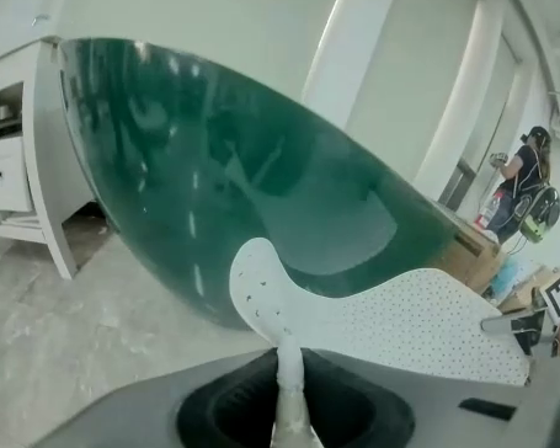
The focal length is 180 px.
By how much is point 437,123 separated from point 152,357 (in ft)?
6.645

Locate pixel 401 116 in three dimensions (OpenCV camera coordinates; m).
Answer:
(0.784, -0.751, 1.048)

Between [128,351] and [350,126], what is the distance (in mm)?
1433

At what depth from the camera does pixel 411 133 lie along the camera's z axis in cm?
111.0

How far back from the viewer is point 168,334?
1.453ft

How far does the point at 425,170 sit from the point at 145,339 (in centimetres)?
184.5

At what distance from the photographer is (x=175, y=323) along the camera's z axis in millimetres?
481

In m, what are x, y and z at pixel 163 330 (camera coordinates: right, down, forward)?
(-0.359, 0.303, 0.447)

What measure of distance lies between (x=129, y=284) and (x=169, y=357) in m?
0.324

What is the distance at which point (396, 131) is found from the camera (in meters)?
1.092

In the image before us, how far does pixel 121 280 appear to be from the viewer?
550mm

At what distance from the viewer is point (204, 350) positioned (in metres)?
0.434

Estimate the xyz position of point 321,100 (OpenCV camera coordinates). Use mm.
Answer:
(189, -596, 819)

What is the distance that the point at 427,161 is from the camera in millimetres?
1176

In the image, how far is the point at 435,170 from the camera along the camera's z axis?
44.08 inches

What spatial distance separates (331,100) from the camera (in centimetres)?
82.3
